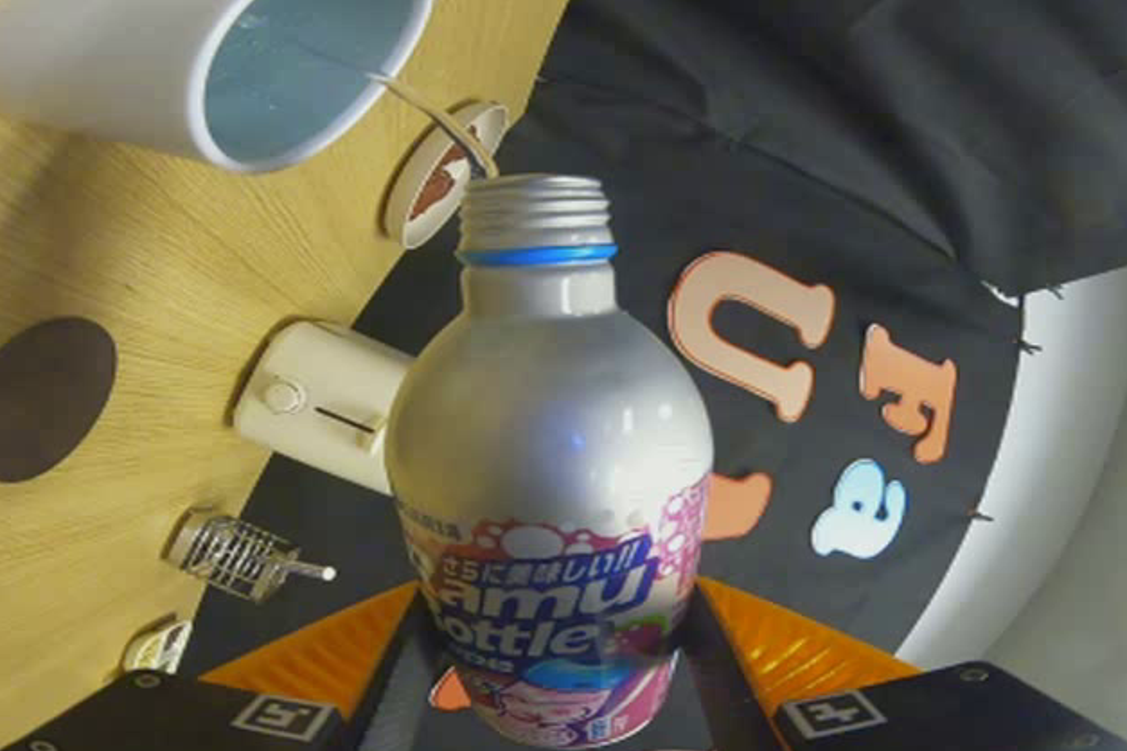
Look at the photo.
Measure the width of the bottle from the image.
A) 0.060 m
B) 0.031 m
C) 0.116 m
A
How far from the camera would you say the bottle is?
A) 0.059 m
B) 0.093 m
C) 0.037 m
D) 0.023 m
B
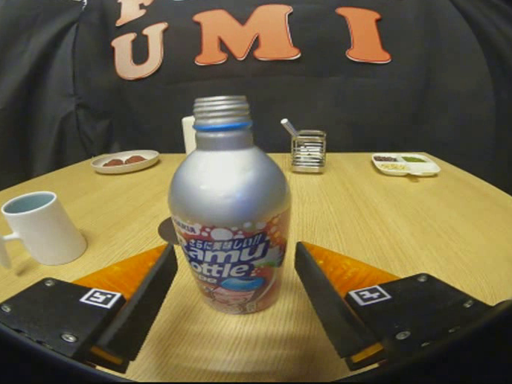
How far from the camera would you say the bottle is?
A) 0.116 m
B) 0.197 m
A
